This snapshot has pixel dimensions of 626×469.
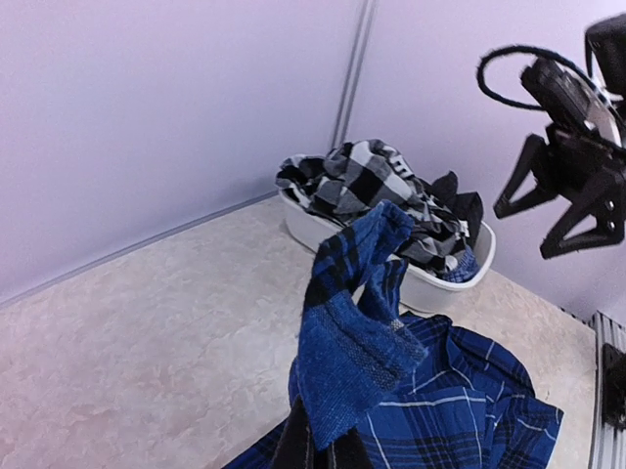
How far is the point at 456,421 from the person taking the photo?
0.288m

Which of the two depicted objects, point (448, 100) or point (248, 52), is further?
point (448, 100)

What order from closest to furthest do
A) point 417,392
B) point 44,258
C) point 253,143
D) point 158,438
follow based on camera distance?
point 158,438, point 417,392, point 44,258, point 253,143

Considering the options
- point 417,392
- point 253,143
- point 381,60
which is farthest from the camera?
point 381,60

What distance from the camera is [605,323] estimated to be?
532mm

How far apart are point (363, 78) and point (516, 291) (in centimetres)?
57.3

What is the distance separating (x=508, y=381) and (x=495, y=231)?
36.9 cm

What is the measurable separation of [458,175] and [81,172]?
688 mm

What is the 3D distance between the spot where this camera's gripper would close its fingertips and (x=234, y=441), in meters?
0.251

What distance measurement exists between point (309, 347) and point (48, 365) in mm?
377

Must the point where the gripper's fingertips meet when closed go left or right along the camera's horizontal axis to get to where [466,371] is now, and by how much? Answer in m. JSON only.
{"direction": "right", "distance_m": 0.188}

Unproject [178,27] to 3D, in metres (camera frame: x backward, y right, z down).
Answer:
(-0.390, -0.186, -0.285)

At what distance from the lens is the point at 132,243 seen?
19.92 inches

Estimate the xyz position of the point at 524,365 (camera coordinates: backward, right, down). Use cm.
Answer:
(-41.9, 31.0, 19.3)

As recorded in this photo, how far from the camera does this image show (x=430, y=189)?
0.656 meters

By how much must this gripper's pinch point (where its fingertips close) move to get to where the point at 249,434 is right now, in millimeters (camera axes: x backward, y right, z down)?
(-199, -63, 142)

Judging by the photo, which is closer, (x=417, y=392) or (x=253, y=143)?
(x=417, y=392)

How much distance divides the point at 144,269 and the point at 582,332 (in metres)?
0.765

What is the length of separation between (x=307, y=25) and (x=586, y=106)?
54.2cm

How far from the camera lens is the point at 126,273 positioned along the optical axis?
1.437 ft

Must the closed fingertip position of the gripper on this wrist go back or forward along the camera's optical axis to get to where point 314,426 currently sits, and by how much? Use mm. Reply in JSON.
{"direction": "back", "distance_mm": 23}

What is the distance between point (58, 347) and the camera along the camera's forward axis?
31.0 centimetres

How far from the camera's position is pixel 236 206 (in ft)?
2.183

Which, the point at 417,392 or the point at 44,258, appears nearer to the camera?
the point at 417,392

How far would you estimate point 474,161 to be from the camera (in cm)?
65.5

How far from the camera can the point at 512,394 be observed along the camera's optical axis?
35.4 cm

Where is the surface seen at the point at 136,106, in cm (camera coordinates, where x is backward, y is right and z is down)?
(-40.5, -24.1, -17.4)
